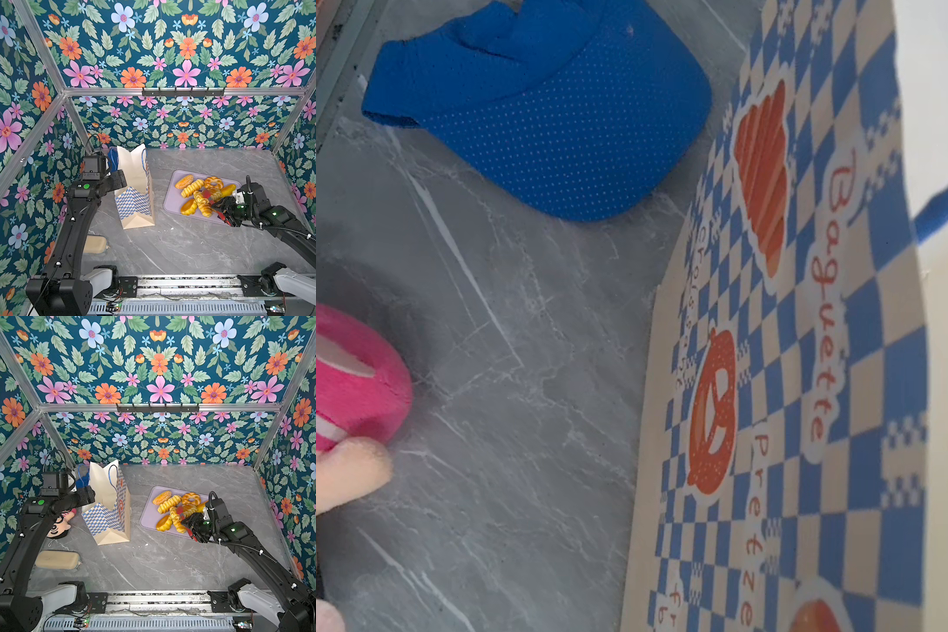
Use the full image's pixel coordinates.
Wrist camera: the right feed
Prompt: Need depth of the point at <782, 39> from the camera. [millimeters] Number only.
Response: 140

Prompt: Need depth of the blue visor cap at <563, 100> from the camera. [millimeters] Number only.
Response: 371

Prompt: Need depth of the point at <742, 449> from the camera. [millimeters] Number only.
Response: 141

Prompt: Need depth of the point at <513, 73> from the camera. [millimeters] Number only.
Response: 366

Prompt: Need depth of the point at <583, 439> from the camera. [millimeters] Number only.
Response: 343

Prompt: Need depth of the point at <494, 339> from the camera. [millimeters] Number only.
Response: 361

